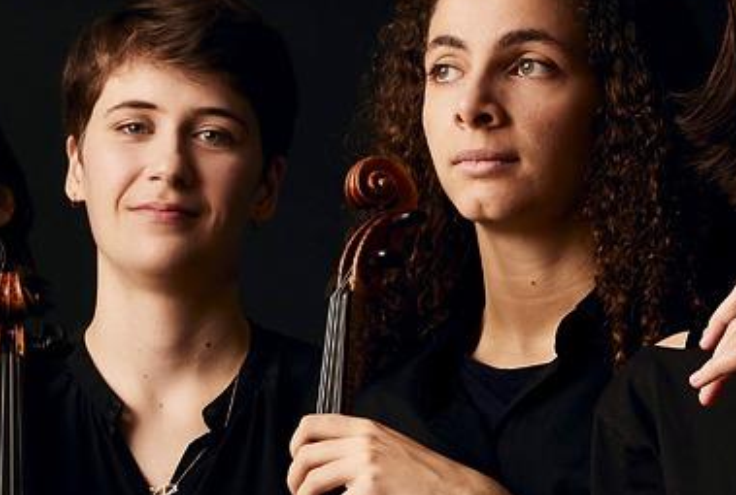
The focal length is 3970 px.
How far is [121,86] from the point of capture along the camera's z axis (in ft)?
13.8

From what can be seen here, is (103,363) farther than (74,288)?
No

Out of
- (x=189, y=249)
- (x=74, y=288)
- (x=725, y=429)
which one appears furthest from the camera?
(x=74, y=288)

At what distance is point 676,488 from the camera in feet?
10.9

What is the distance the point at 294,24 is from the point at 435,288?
1.58 m

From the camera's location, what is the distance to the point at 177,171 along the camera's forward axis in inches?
161

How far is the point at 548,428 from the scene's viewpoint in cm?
372

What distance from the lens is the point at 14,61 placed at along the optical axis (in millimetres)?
5605

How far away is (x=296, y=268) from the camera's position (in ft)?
17.7

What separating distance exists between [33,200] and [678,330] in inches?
72.9

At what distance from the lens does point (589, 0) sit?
3.87m

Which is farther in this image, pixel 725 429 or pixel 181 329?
pixel 181 329

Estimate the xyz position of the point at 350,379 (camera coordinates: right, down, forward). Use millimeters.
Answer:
(-17, 127, 3814)

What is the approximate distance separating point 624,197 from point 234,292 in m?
0.57

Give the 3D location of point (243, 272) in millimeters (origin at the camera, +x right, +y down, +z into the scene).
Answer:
(-168, 34, 5377)

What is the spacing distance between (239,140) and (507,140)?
51 centimetres

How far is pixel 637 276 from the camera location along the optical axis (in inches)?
149

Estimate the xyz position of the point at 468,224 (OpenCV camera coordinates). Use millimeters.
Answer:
(103, -24, 4063)

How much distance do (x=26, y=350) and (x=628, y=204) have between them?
0.67 meters

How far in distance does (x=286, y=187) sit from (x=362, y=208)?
162 cm

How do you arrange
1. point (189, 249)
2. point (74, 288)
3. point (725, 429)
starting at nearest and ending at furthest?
point (725, 429) → point (189, 249) → point (74, 288)

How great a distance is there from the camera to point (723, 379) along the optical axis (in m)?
3.02

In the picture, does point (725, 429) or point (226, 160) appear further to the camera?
point (226, 160)
